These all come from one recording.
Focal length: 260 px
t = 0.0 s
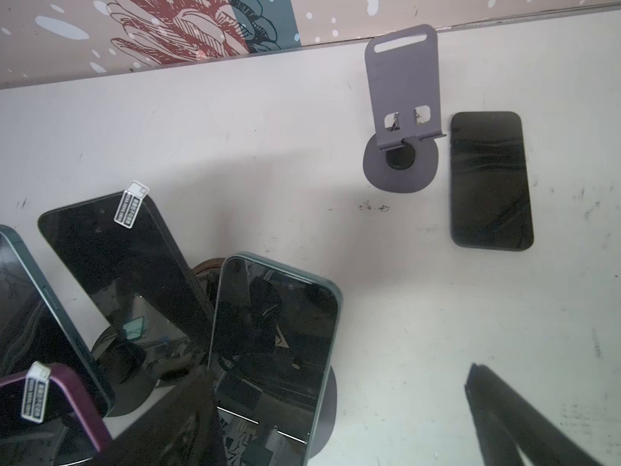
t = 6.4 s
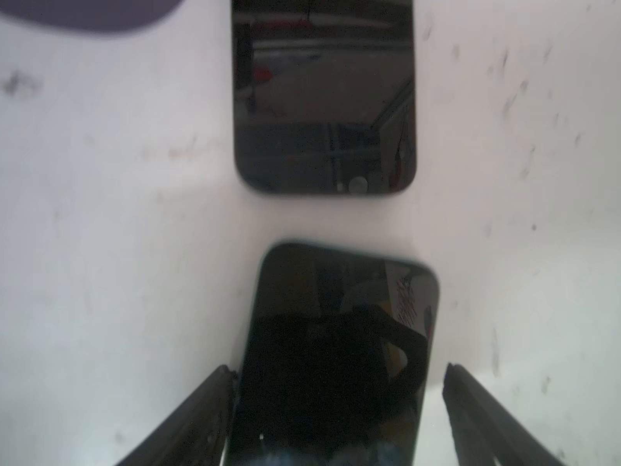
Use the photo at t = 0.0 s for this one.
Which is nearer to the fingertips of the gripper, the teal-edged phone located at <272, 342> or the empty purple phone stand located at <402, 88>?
the teal-edged phone
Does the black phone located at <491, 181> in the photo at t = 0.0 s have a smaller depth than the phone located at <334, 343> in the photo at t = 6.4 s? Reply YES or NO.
NO
